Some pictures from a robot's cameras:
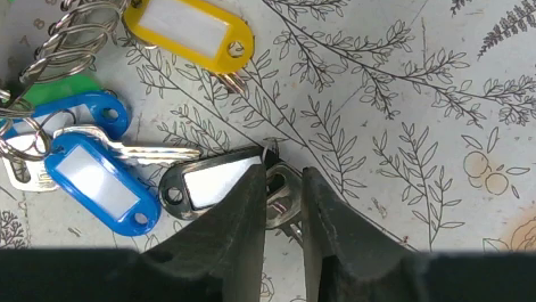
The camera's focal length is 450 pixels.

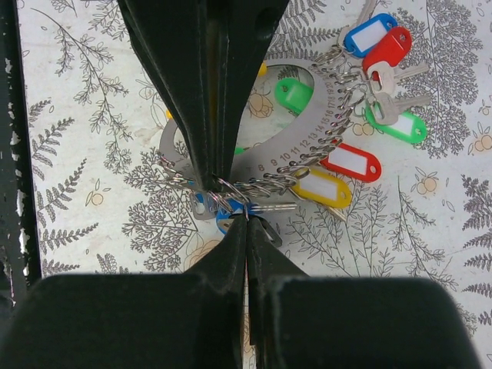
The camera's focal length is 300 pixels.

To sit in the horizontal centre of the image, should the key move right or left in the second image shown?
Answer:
left
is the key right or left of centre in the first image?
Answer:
left
